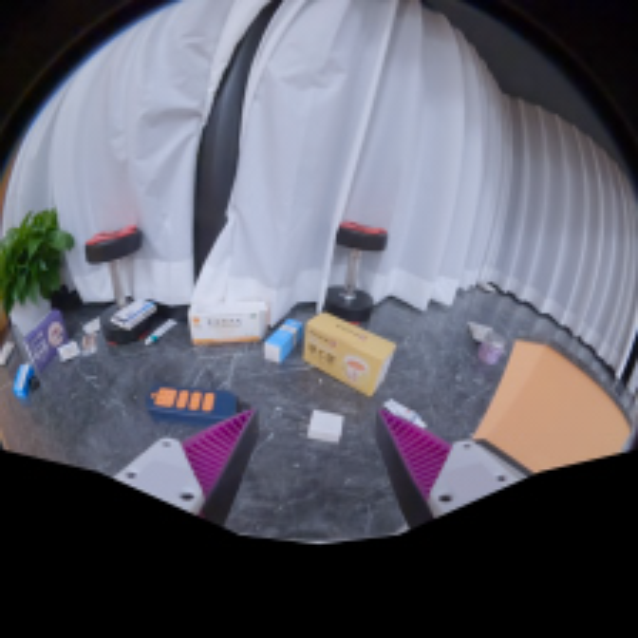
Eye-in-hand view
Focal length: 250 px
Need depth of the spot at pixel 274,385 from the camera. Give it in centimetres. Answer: approximately 46.8 centimetres
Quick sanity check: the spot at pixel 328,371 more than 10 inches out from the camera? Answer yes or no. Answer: yes
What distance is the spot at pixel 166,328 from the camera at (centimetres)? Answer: approximately 56.5 centimetres
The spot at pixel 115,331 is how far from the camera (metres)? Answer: approximately 0.453 metres
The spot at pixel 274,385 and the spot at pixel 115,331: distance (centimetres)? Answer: approximately 42.5 centimetres
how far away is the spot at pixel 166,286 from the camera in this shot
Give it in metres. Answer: approximately 0.527 metres
